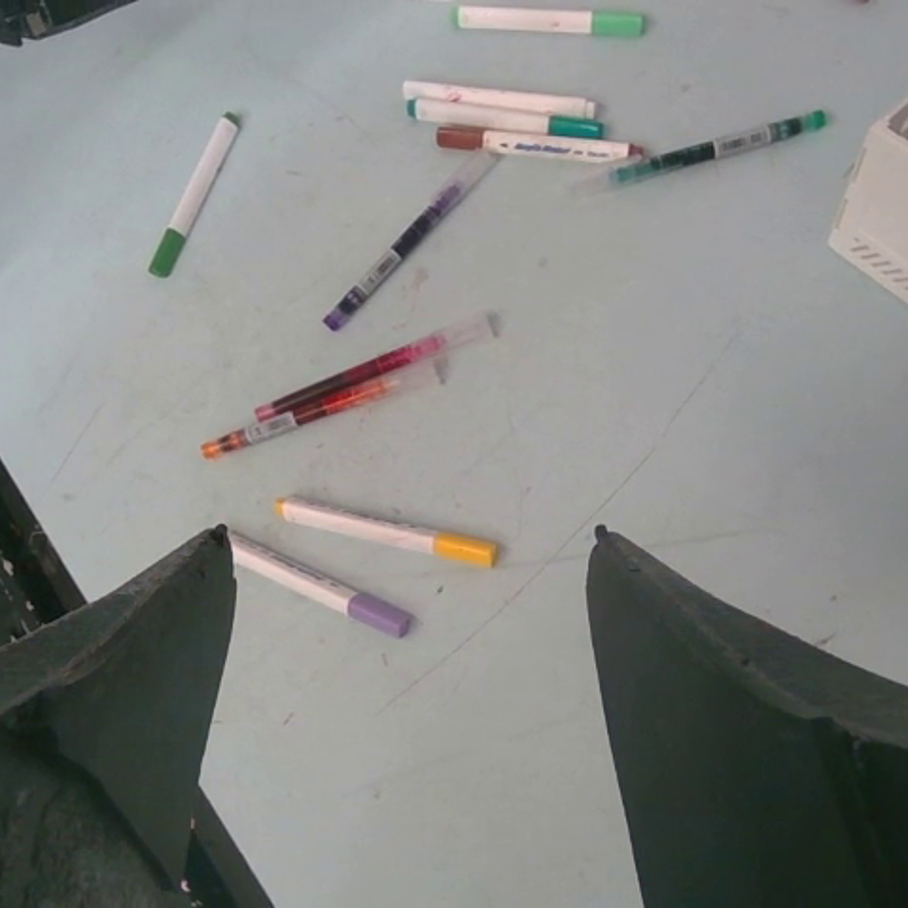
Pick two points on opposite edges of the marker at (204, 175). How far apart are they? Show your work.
True span ≈ 12.4 cm
Edges: (156, 275), (234, 113)
Span in the image = √((234 - 156)² + (275 - 113)²) = 180 px
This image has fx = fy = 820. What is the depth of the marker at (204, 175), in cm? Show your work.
Distance from the camera = focal length × true span / span in the image = 820 × 12.4 / 180 = 56.5 cm
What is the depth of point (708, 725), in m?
0.088
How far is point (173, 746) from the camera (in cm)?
11.0
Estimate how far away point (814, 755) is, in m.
0.065
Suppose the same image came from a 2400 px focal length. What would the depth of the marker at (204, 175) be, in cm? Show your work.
Distance from the camera = focal length × true span / span in the image = 2400 × 12.4 / 180 = 165.3 cm
